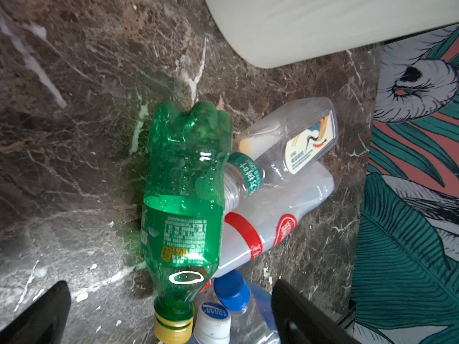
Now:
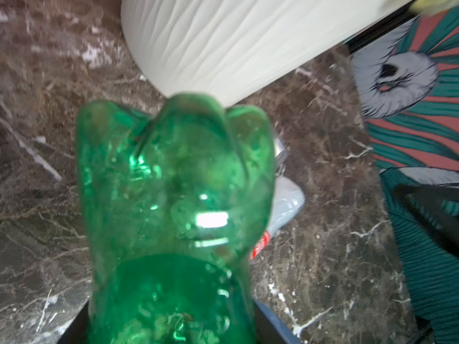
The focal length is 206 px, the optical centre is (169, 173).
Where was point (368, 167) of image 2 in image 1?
[361, 168]
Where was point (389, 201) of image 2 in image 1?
[363, 203]
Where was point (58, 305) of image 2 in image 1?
[47, 280]
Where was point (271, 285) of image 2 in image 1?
[265, 269]
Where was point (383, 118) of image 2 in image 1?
[386, 123]
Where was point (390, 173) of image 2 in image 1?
[372, 177]
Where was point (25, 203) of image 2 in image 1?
[6, 132]
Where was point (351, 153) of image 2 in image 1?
[354, 152]
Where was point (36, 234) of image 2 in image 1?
[21, 182]
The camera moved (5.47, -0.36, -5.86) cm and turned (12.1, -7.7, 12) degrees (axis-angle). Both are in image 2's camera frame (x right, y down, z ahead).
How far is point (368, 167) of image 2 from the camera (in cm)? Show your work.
Match in image 1: (361, 168)
Lens distortion: small
Corrected for the turn = (361, 168) rotated by (-12.1, 7.7, -12) degrees = (418, 165)
Parallax in x = 418 - 368 = 50 px
Pixels from centre = 418 - 169 = 249 px
Depth = (focal length * move right - pixels from centre * move ahead) / parallax = (206 * 5.47 - 249 * (-5.86)) / 50 = (1126.82 - (-1459.14)) / 50 = 2585.96 / 50 = 51.7 cm
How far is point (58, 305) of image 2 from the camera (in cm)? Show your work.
Match in image 1: (47, 280)
Lens distortion: small, but non-square pixels can throw off triangulation
Depth by eye ≈ 18.5 cm
